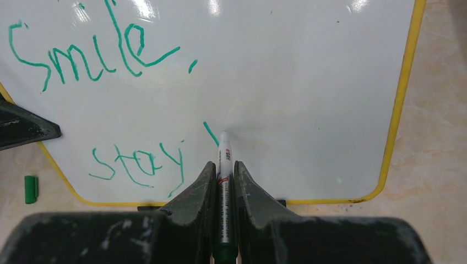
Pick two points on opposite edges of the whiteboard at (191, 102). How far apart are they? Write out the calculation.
True size ≈ 34.9 cm
Opposite edges: (15, 102), (401, 102)
Size in pixels = 401 − 15 = 386 px
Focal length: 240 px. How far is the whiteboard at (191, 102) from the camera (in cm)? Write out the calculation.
Distance = focal length × true size ÷ size in pixels = 240 × 34.9 ÷ 386 = 21.7 cm
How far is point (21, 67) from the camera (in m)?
0.201
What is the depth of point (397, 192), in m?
0.262
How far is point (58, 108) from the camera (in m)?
0.223
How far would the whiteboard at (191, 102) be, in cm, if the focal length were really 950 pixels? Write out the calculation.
Distance = focal length × true size ÷ size in pixels = 950 × 34.9 ÷ 386 = 85.9 cm
